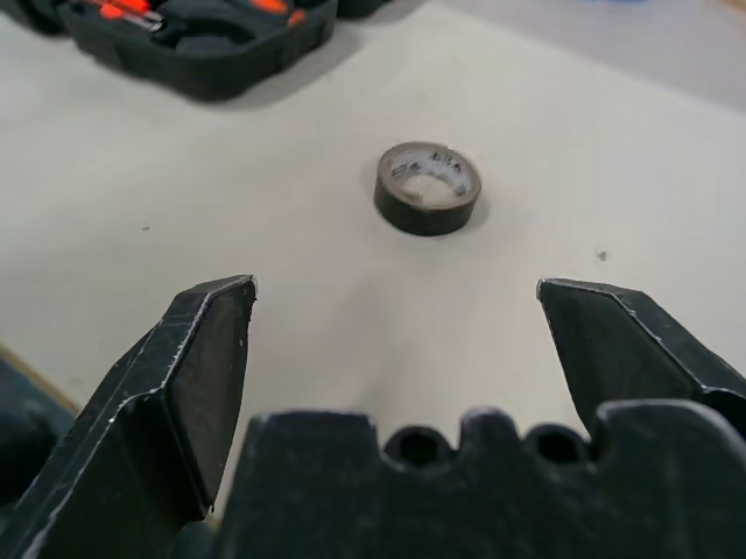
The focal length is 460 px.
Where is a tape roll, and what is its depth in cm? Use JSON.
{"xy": [428, 185], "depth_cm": 23.0}
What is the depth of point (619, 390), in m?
0.073
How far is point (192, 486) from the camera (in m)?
0.064
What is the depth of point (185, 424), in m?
0.061
